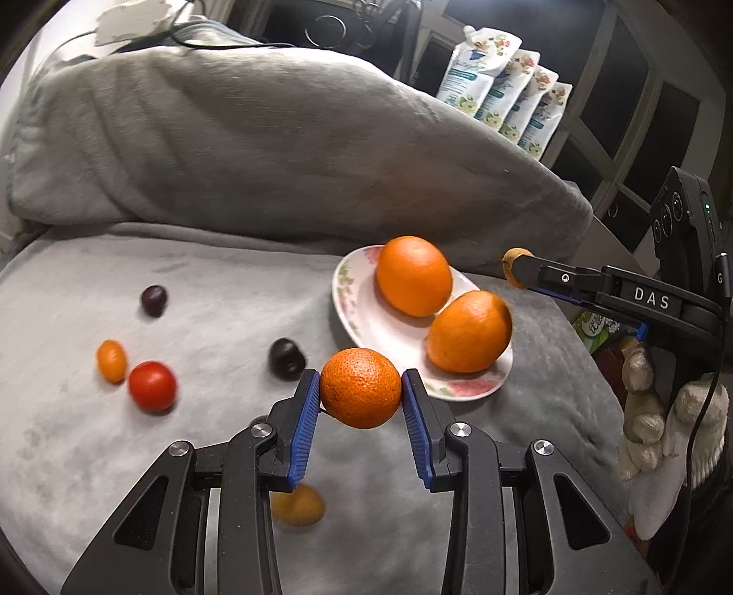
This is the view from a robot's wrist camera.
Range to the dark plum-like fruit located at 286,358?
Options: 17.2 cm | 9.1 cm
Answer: 17.2 cm
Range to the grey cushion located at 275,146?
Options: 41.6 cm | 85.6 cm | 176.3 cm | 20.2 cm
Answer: 20.2 cm
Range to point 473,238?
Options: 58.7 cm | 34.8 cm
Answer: 34.8 cm
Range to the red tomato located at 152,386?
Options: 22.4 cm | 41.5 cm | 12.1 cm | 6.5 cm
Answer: 12.1 cm
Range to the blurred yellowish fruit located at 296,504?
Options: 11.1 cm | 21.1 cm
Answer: 11.1 cm
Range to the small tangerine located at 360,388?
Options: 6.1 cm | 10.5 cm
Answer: 10.5 cm
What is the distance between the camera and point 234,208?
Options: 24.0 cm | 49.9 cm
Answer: 24.0 cm
